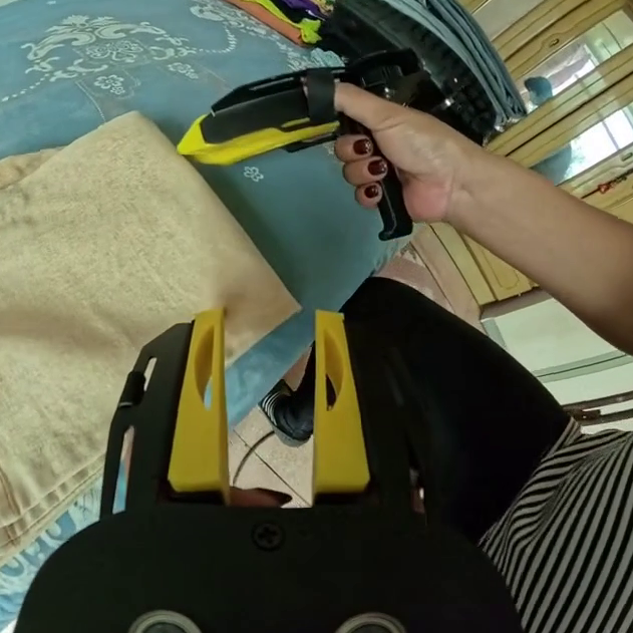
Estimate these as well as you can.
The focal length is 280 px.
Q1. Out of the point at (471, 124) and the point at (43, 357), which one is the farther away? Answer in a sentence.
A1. Out of the point at (471, 124) and the point at (43, 357), the one further from the camera is the point at (471, 124).

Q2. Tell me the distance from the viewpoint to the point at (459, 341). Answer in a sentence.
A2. The point at (459, 341) is at a depth of 33.9 centimeters.

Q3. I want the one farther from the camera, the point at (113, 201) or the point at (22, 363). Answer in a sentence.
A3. From the camera's viewpoint, the farther of the point at (113, 201) and the point at (22, 363) is the point at (113, 201).

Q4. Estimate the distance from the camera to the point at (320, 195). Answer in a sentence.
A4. The depth of the point at (320, 195) is 36.3 centimeters.

